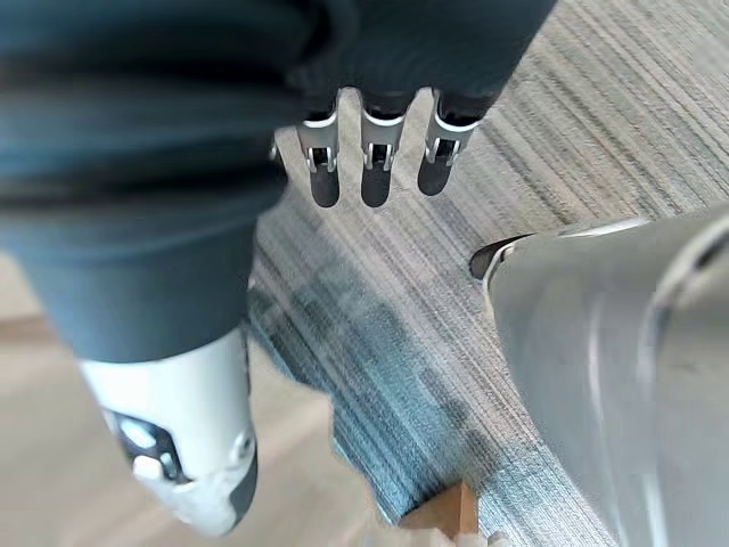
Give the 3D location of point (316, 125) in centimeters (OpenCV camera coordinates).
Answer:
(-1.5, -6.0, 12.9)

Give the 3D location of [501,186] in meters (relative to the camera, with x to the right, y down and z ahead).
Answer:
(0.230, -0.158, 0.540)

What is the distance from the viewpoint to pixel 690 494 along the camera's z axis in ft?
0.346

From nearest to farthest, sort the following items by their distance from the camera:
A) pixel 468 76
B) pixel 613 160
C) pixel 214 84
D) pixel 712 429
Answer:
1. pixel 214 84
2. pixel 468 76
3. pixel 712 429
4. pixel 613 160

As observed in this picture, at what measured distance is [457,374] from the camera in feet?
1.847

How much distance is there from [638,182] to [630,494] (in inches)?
20.87

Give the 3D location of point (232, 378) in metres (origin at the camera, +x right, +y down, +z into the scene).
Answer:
(-0.022, 0.016, 0.061)

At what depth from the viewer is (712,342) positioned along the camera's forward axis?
10.4 cm

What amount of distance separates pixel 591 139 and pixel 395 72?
591 mm

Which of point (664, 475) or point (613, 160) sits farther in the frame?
point (613, 160)

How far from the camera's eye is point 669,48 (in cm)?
48.7

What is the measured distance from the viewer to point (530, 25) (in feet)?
0.222

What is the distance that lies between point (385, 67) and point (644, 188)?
0.603 m

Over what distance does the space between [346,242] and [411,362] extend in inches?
9.24

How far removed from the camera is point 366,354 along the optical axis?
59.7 cm

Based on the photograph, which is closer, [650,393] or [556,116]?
[650,393]

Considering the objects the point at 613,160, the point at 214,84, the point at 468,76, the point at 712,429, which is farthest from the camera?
the point at 613,160

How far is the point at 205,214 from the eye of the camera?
4.6 cm

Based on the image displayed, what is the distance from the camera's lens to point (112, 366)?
0.050 meters

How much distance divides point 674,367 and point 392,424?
521 mm

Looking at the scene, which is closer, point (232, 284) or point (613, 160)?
point (232, 284)

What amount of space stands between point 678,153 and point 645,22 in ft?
0.675

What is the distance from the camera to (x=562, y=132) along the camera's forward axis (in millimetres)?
520
